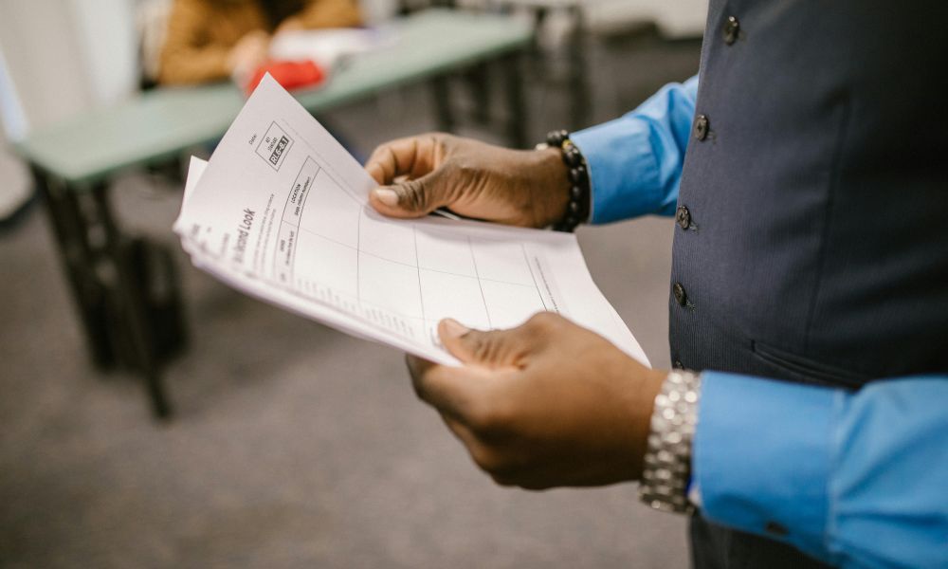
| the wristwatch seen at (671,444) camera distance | 0.422 metres |
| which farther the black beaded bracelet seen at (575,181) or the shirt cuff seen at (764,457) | the black beaded bracelet |
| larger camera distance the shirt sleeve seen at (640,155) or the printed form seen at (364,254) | the shirt sleeve |
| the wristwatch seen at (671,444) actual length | 0.066 metres |
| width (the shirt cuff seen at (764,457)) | 0.090 metres |
